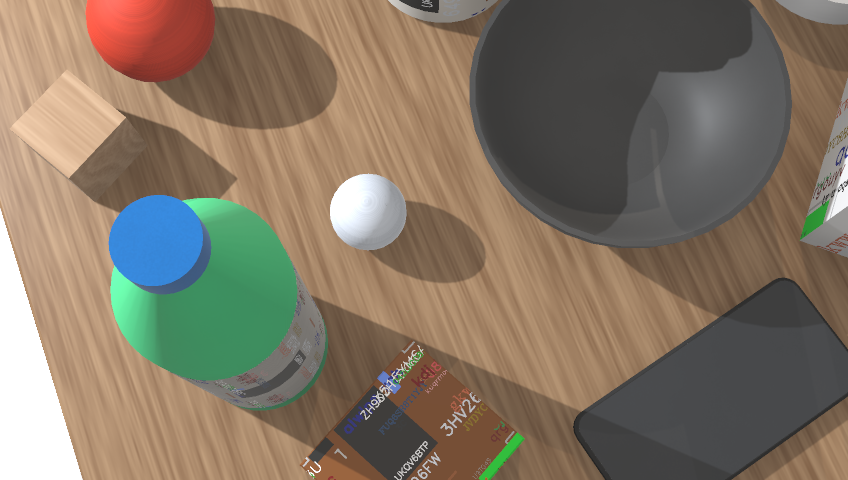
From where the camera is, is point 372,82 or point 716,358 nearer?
point 716,358

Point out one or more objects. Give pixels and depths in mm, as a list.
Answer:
- bowl (630, 113): 566 mm
- cube (80, 135): 523 mm

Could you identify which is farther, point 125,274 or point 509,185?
point 509,185

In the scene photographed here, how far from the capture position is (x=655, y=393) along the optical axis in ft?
1.716

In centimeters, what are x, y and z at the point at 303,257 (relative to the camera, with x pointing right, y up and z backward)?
(-6.4, -0.9, -55.0)

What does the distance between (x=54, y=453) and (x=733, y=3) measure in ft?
3.783

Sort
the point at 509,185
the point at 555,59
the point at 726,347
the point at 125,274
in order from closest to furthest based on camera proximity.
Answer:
the point at 125,274 < the point at 509,185 < the point at 726,347 < the point at 555,59

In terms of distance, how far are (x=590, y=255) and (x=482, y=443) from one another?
12.0 centimetres

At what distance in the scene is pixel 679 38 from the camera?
0.558 meters

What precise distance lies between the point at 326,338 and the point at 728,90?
0.250 m

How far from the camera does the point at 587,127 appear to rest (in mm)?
564

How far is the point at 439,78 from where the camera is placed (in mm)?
576

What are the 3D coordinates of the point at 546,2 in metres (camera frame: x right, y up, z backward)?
(0.065, 0.126, -0.546)

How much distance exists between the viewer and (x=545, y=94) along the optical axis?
0.567 meters

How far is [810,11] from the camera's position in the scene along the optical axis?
1.890 ft

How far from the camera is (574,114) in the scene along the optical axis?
0.566 metres

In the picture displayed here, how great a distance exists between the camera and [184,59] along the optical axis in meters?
0.537

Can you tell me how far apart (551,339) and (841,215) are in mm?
155
